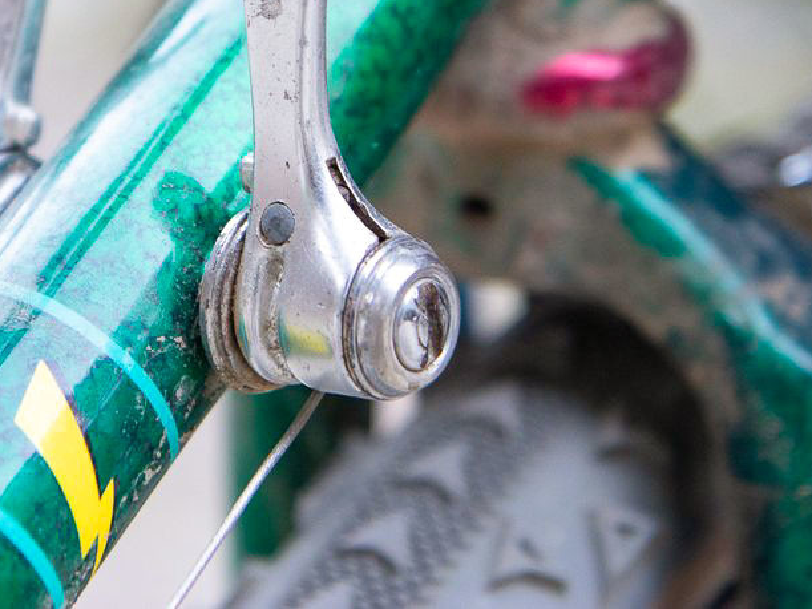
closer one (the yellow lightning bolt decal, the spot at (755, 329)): The yellow lightning bolt decal.
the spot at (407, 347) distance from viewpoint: 32 centimetres.
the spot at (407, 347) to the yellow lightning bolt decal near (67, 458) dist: 4 centimetres.
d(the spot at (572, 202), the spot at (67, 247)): 10 centimetres.
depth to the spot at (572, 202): 41 centimetres.
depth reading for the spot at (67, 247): 33 centimetres.
